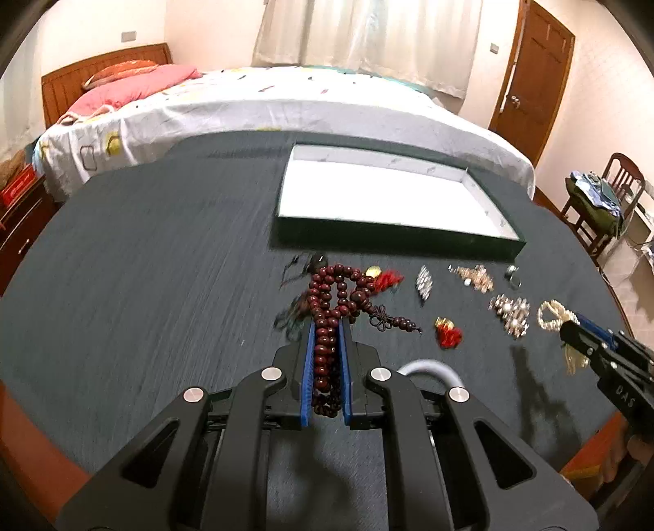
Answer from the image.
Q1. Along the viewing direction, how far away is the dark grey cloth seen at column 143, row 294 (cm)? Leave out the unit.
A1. 19.3

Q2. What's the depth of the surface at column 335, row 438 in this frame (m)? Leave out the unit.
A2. 0.140

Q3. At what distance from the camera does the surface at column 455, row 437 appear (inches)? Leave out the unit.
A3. 1.8

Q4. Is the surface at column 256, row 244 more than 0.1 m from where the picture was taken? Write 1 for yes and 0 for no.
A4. 1

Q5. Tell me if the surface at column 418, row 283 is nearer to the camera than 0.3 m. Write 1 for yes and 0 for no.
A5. 1

